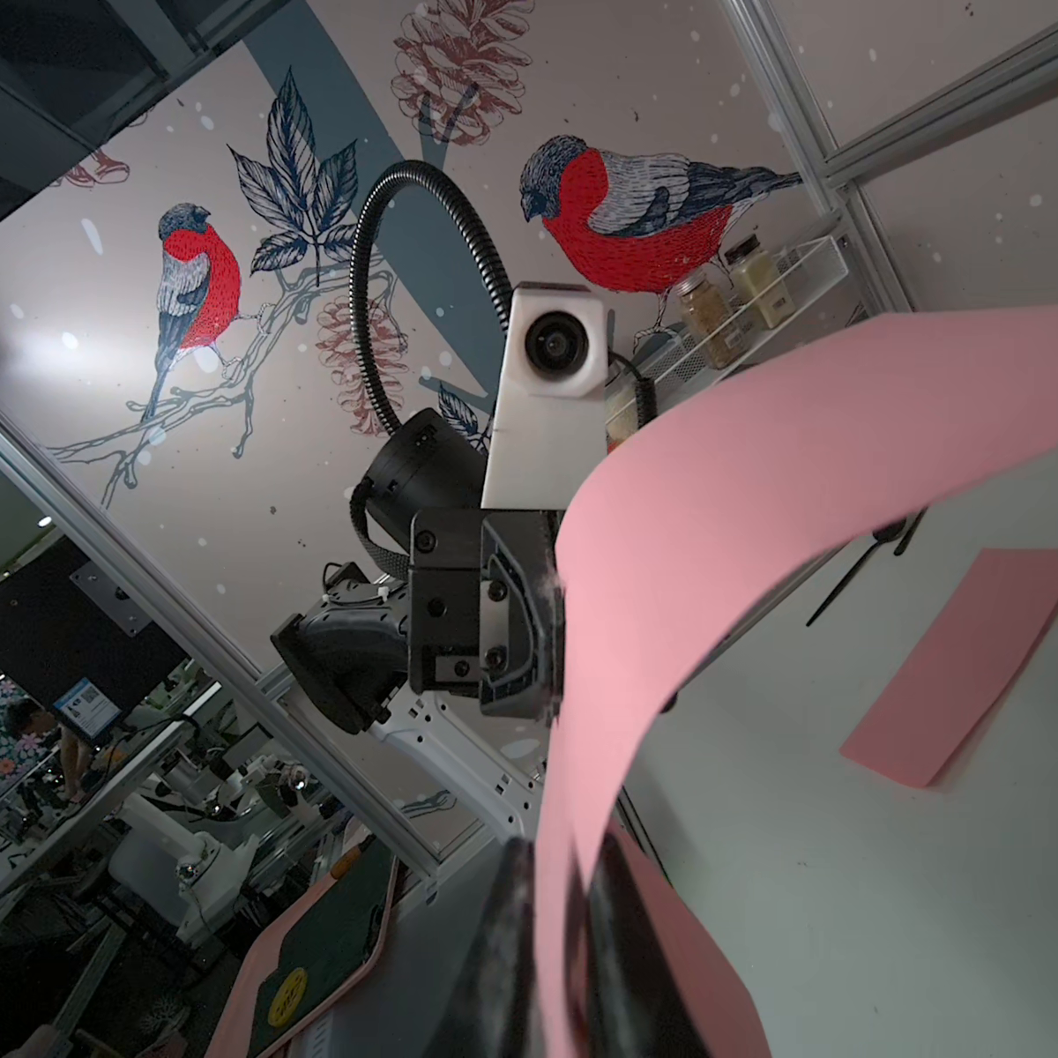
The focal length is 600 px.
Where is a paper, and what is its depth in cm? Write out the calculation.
Pixel: (974, 648)
Opposite edges: (928, 628), (1008, 685)
Apparent size = √((1008 - 928)² + (685 - 628)²) = 98 px
True size ≈ 9.5 cm
Depth = focal length · true size / apparent size = 600 · 9.5 / 98 = 58.2 cm
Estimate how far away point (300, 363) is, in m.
0.752
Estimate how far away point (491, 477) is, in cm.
22.3
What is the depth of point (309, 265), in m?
0.734
